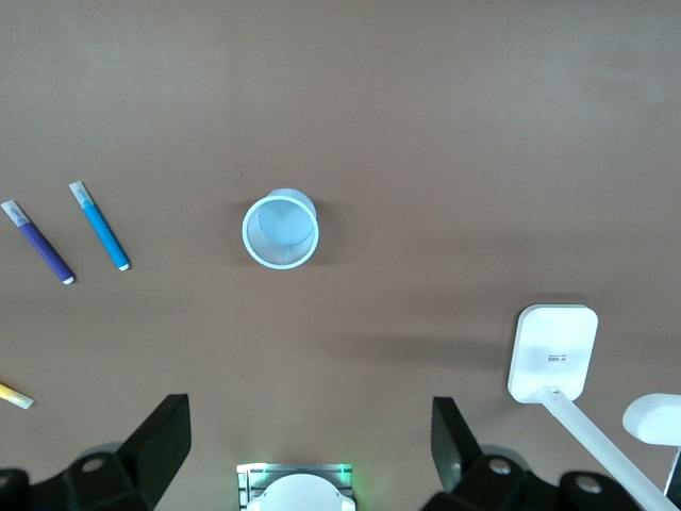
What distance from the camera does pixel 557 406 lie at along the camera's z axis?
612mm

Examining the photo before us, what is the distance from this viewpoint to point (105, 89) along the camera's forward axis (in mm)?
525

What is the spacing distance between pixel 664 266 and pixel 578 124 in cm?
26.7

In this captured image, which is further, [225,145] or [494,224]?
[494,224]

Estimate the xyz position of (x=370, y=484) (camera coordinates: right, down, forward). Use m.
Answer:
(0.049, 0.401, 0.721)

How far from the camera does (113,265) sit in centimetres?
59.2

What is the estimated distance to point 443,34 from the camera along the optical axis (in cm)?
51.9

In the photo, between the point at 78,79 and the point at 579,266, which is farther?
the point at 579,266

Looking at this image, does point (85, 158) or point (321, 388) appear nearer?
point (85, 158)

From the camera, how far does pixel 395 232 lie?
23.31 inches

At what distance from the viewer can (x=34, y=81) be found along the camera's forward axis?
52.0 cm

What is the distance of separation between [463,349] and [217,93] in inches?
20.37

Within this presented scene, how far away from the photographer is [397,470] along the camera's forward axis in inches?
28.10

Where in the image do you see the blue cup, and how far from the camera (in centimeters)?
(281, 229), 57.5 centimeters

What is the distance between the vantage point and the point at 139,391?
2.142 feet

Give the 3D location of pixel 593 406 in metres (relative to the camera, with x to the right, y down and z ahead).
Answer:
(0.423, 0.252, 0.689)

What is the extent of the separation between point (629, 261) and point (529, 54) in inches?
13.43

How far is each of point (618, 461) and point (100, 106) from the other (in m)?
0.780
